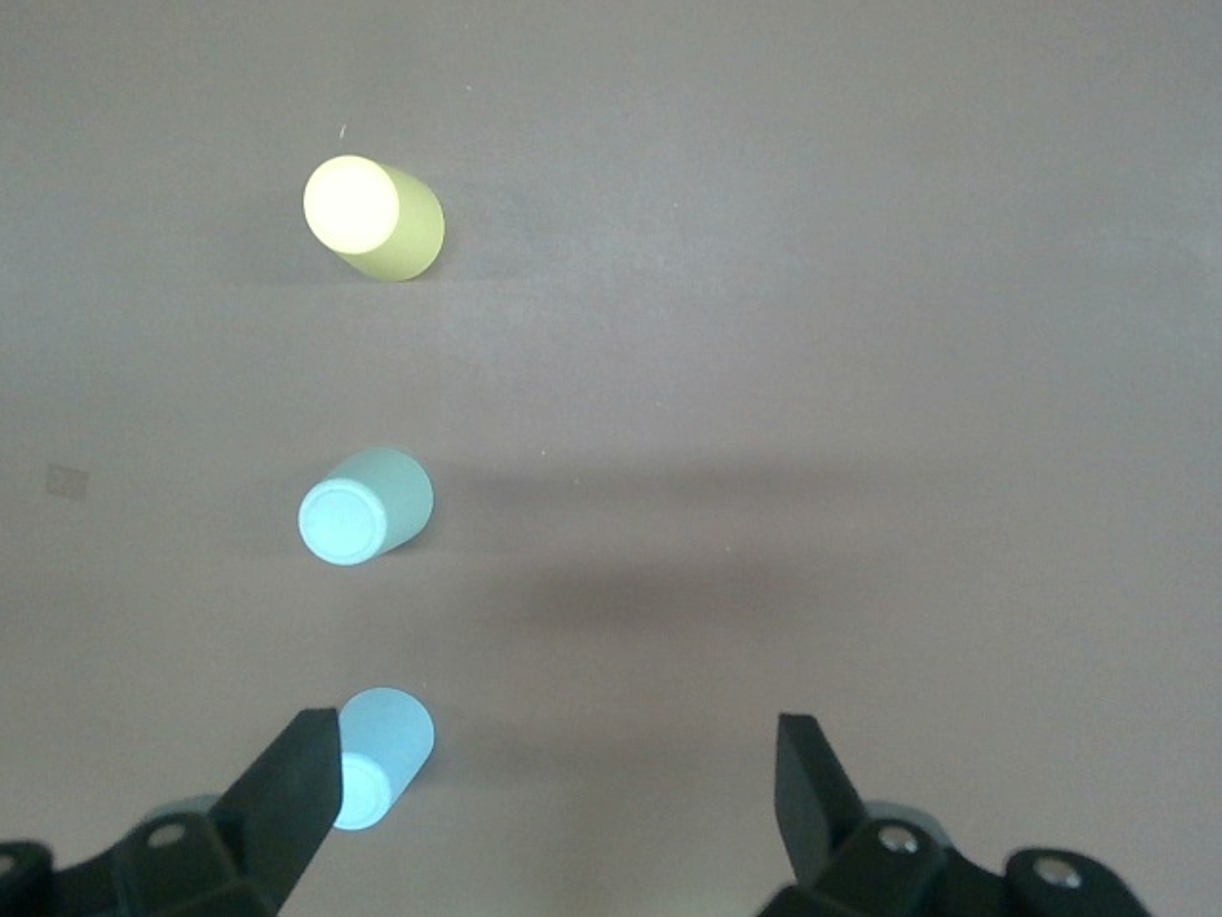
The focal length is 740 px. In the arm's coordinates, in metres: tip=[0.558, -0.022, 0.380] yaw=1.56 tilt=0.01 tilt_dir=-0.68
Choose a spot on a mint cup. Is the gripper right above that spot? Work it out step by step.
Mint cup: at (371, 505)
Where the gripper would land: (598, 478)
Offset right in the image ≈ -0.140 m
Offset up in the image ≈ -0.003 m
Image right, in the arm's axes = (cos(yaw), sin(yaw)) = (cos(1.56), sin(1.56)) = (0.011, 1.000)
Image up, in the arm's axes = (-sin(yaw), cos(yaw)) = (-1.000, 0.011)
Move = offset right · image right + offset up · image up = -0.140 · (0.011, 1.000) + (-0.003) · (-1.000, 0.011) = (0.001, -0.140) m
Goal = tip + move = (0.558, -0.022) + (0.001, -0.140) = (0.559, -0.162) m
Distance to move = √(0.001² + (-0.140)²) = 0.140 m
Lined up (within 0.02 m)? 0.140 ≥ 0.02, so no
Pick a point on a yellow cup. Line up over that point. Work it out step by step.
Yellow cup: at (375, 214)
Where the gripper would land: (598, 478)
Offset right in the image ≈ -0.127 m
Offset up in the image ≈ 0.172 m
Image right, in the arm's axes = (cos(yaw), sin(yaw)) = (cos(1.56), sin(1.56)) = (0.011, 1.000)
Image up, in the arm's axes = (-sin(yaw), cos(yaw)) = (-1.000, 0.011)
Move = offset right · image right + offset up · image up = -0.127 · (0.011, 1.000) + 0.172 · (-1.000, 0.011) = (-0.173, -0.125) m
Goal = tip + move = (0.558, -0.022) + (-0.173, -0.125) = (0.385, -0.147) m
Distance to move = √((-0.173)² + (-0.125)²) = 0.213 m
Lined up before the move (within 0.02 m)? 0.213 ≥ 0.02, so no
